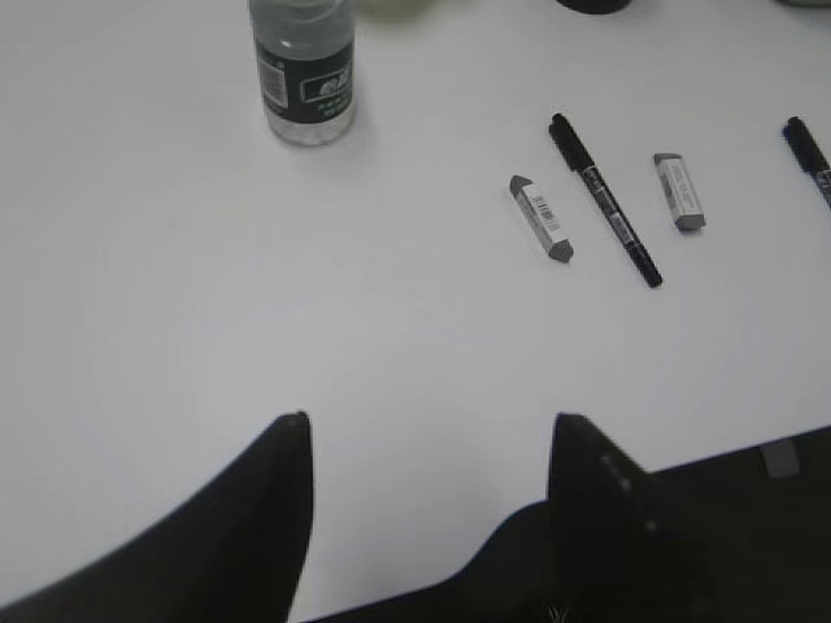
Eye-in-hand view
Which direction, right or left, gets the pen @ (604, 199) over to the bottle @ (303, 73)?
A. right
B. left
B
what side of the eraser @ (542, 218) is the gripper on, horizontally speaking, in this image?
A. right
B. left
B
Which way, up or down in the image, would the eraser @ (542, 218) have to slide to end up at the bottle @ (303, 73)?
A. down
B. up
B
